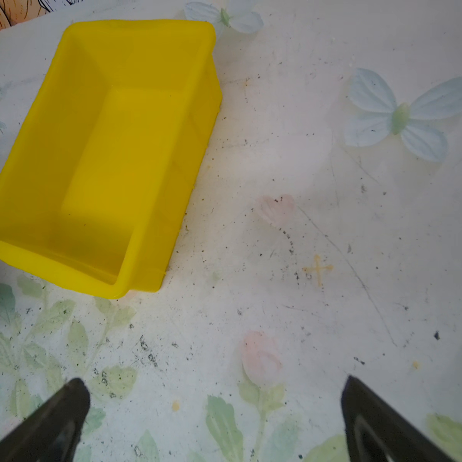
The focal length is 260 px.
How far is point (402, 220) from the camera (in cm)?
22.3
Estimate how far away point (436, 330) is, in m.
0.20
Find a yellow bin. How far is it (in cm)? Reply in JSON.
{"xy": [82, 215], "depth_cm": 30.8}
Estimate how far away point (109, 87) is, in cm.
33.8
